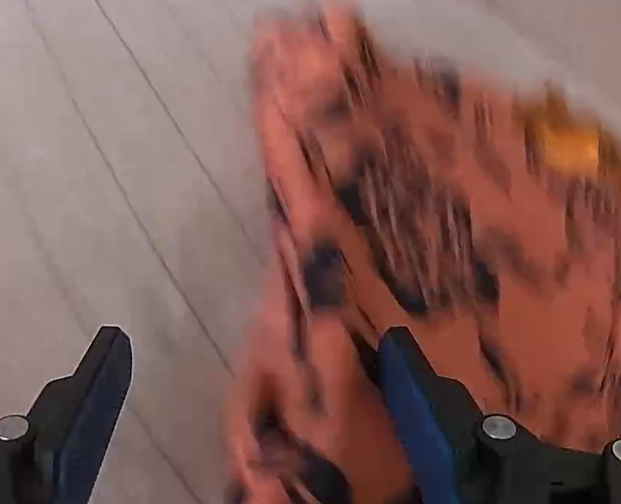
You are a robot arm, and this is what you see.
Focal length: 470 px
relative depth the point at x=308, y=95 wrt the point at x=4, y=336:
60 mm
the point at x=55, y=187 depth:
152 mm
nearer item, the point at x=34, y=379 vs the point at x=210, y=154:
The point at x=34, y=379
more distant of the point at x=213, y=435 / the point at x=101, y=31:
The point at x=101, y=31
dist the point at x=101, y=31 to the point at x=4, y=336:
145 mm
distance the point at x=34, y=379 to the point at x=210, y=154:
113 mm
